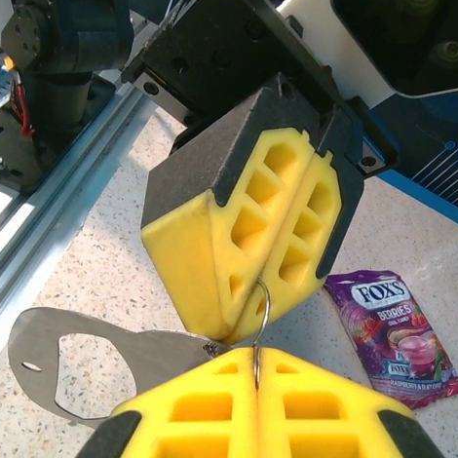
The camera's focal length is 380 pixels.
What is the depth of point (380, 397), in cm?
6.8
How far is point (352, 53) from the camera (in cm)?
12.8
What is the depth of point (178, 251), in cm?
10.4
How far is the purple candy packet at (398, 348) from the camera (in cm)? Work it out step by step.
Actual size ≈ 16.1 cm
Edge pixels: (361, 271), (426, 404)
Size in the image = sqrt((426 - 361)^2 + (404 - 271)^2) = 148 px
Depth = focal length * actual size / size in the image = 380 * 16.1 / 148 = 41.3 cm
